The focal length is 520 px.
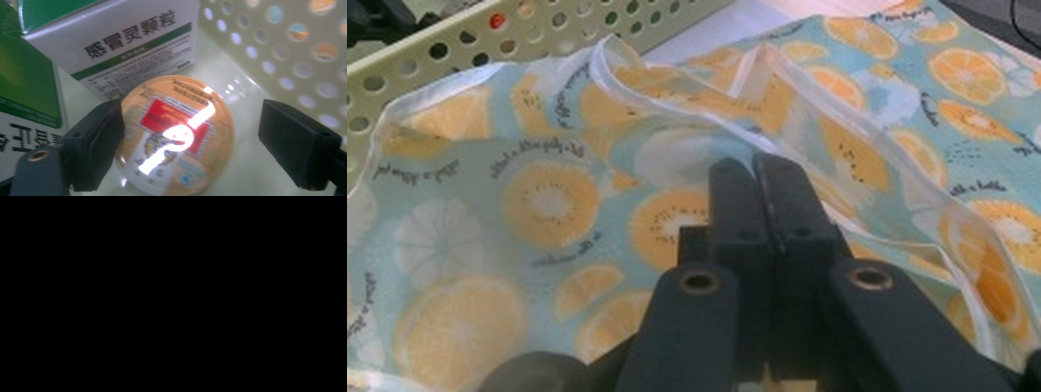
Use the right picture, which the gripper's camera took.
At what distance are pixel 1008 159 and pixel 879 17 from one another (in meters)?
0.151

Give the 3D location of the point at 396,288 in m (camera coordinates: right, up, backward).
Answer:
(-0.131, -0.040, -0.234)

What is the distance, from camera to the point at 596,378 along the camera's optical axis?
59mm

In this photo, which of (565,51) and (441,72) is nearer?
(441,72)

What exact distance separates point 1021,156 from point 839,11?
0.558 ft

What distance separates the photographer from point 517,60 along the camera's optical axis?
0.852ft

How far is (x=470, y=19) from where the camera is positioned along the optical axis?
0.742ft

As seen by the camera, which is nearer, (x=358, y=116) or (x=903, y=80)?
(x=358, y=116)

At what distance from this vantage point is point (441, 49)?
232mm

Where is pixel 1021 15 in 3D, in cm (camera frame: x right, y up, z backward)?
(82.7, 45.7, -126.6)

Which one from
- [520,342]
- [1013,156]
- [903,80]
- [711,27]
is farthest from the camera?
[711,27]

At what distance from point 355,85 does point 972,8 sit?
1.453 meters

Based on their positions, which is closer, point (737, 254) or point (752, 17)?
point (737, 254)

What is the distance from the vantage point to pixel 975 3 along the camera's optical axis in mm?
1308

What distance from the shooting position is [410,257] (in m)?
0.233

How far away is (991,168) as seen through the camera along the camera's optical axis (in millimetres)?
250

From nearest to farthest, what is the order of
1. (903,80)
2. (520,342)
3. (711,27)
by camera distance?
1. (520,342)
2. (903,80)
3. (711,27)

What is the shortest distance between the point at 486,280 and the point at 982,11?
143.9 centimetres

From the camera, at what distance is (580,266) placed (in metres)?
0.238

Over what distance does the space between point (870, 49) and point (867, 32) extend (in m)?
0.021

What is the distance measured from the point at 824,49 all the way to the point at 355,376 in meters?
0.284

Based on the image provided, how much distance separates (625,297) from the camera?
22.7 cm

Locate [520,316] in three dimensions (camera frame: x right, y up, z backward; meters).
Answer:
(-0.074, -0.051, -0.227)
